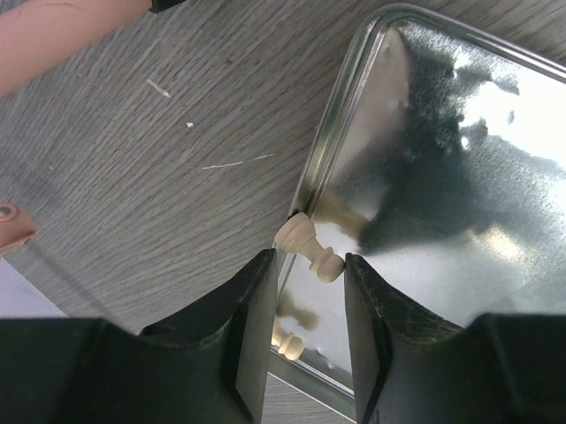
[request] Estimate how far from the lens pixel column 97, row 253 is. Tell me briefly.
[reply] About 24.7cm from the camera.
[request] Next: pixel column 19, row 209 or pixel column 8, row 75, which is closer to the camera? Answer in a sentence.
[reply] Pretty sure it's pixel column 8, row 75.
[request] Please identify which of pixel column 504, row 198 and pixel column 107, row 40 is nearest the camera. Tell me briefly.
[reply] Pixel column 504, row 198, by the look of it.
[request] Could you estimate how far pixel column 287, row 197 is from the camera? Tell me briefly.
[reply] Around 15.7cm.
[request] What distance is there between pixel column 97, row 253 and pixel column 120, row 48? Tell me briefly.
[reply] About 14.0cm, straight-line.
